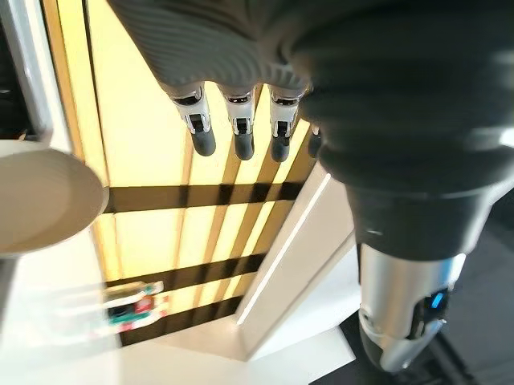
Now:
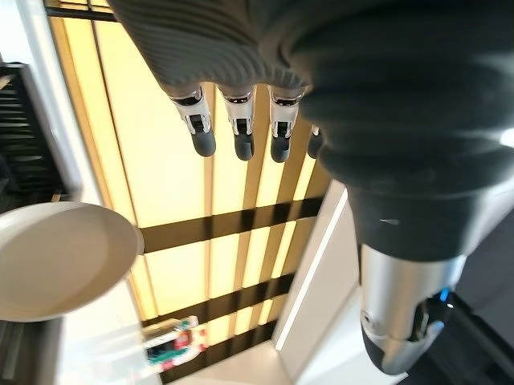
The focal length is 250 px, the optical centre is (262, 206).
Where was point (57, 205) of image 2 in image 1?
[20, 145]
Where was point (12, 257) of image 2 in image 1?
out of view
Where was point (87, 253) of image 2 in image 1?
[47, 199]
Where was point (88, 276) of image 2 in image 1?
[46, 221]
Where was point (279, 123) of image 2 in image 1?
on the gripper
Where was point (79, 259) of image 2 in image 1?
[39, 203]
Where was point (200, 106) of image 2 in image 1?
on the gripper
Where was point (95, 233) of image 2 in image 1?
[59, 179]
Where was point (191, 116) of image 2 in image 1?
on the gripper
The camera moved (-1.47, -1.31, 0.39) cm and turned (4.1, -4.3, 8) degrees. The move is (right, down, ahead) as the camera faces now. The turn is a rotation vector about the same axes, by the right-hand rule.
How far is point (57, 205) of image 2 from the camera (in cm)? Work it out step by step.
Same point in image 1: (20, 145)
Lens distortion: small
Corrected for the turn = (20, 145) rotated by (-4.1, 4.3, -8) degrees = (52, 197)
Parallax in y = 197 - 205 = -8 px, too small to triangulate
Estimated depth: about 38.4 cm
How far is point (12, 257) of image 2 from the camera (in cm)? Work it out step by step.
Same point in image 1: out of view, so can't triangulate
Estimated depth: about 32.4 cm
